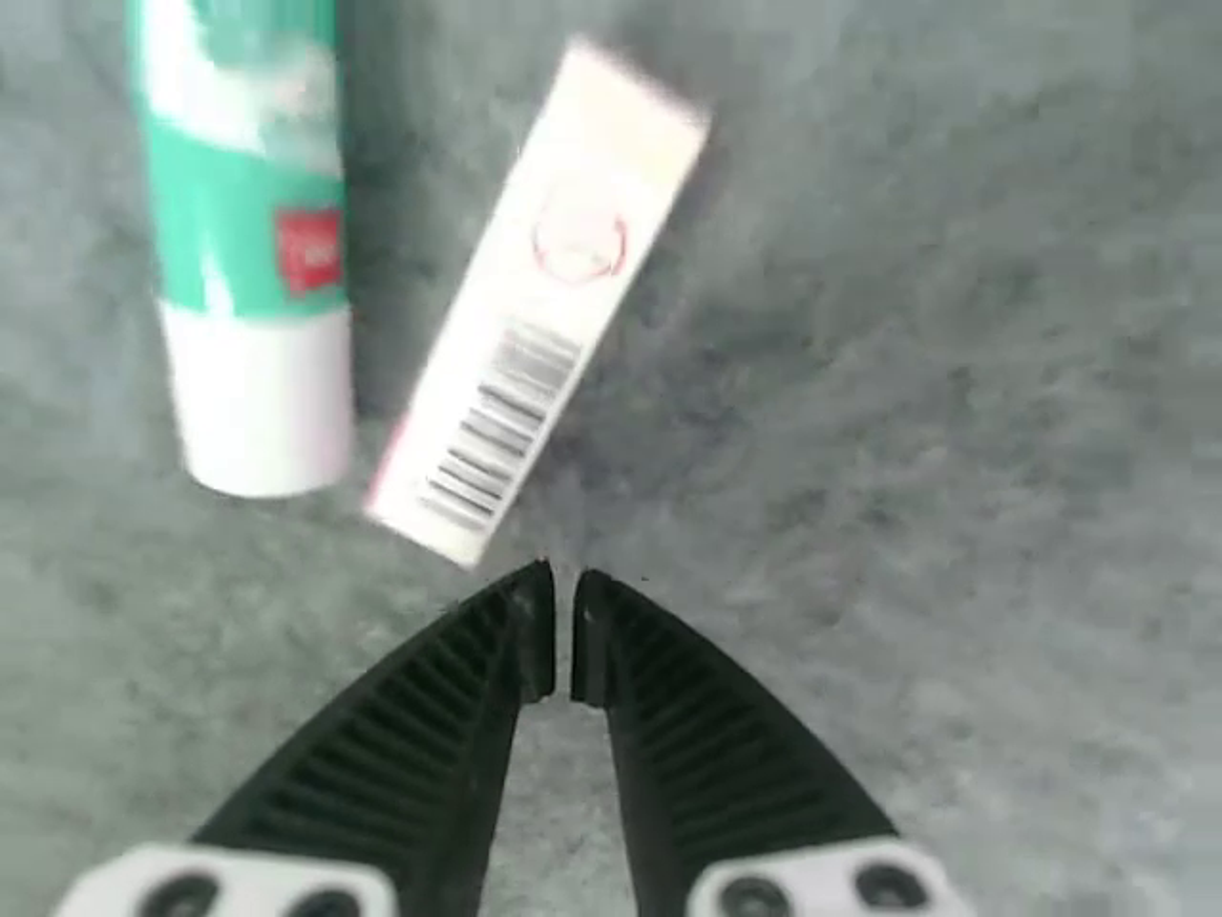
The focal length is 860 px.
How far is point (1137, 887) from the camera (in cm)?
15.7
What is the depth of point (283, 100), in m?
0.088
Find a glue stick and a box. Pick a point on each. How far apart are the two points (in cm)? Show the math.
Glue stick: pixel (247, 247), depth ~ 9.4 cm
Box: pixel (537, 304), depth ~ 10.0 cm
Offset across the image ~ 3.2 cm
Depth offset = 10.0 - 9.4 = 0.6 cm
Distance = sqrt(offset across the image**2 + depth offset**2) = sqrt(3.2**2 + 0.6**2) = 3.3 cm
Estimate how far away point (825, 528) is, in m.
0.126
